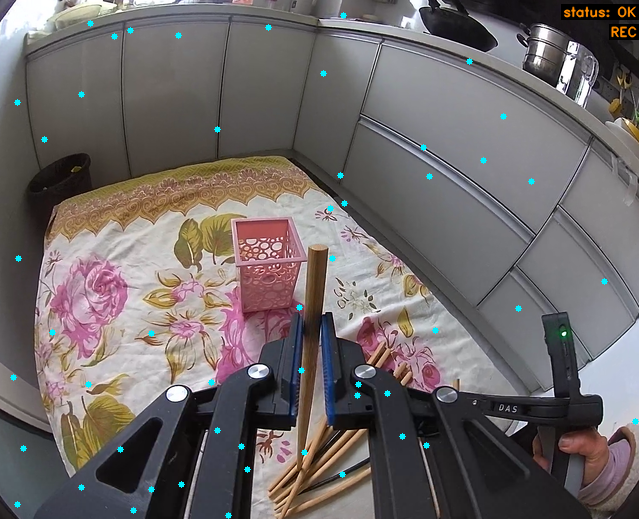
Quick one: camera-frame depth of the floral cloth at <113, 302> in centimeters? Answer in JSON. {"value_cm": 28.3}
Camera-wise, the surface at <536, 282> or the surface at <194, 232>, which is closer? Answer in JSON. {"value": "surface at <194, 232>"}
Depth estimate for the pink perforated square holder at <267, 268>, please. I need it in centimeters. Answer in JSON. {"value_cm": 27.7}
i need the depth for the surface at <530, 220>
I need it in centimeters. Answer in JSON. {"value_cm": 53.3}
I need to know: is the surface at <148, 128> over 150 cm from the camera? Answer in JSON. {"value": false}
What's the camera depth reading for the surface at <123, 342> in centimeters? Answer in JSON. {"value_cm": 25.3}
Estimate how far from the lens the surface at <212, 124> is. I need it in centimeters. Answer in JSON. {"value_cm": 93.8}
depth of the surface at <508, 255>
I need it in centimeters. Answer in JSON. {"value_cm": 61.6}
